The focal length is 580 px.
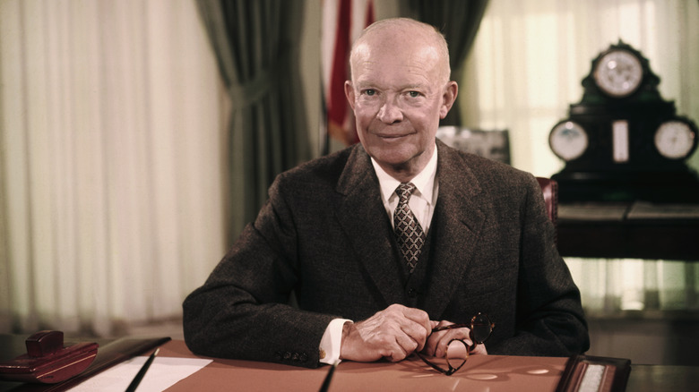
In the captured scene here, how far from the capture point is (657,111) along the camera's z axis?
11.5ft

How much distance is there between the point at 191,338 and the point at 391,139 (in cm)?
66

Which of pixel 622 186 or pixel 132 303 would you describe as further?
pixel 132 303

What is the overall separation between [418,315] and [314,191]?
53 cm

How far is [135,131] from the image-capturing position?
4383 mm

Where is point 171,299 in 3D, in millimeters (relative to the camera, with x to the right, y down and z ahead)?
(-1376, 800, 4516)

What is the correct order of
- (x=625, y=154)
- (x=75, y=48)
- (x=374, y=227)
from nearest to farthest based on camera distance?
(x=374, y=227)
(x=625, y=154)
(x=75, y=48)

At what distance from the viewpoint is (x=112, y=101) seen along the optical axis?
433 cm

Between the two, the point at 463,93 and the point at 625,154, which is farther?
the point at 463,93

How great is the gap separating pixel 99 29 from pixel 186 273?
6.36 ft

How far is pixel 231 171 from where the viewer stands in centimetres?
445

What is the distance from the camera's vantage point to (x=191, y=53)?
4.49 metres

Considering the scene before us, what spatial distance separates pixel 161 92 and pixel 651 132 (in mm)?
3384

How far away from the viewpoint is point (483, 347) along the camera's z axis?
136 centimetres

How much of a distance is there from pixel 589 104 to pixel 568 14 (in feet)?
3.43

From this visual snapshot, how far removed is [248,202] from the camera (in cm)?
447

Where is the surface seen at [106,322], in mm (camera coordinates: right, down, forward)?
(-1813, 945, 4352)

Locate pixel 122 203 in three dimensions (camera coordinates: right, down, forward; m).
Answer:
(-1.70, 0.06, 4.38)

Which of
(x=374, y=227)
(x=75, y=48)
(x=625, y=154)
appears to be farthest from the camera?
(x=75, y=48)

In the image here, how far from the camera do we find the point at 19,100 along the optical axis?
13.8ft

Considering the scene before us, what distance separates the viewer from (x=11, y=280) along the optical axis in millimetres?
4273

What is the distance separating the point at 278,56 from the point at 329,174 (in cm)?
319
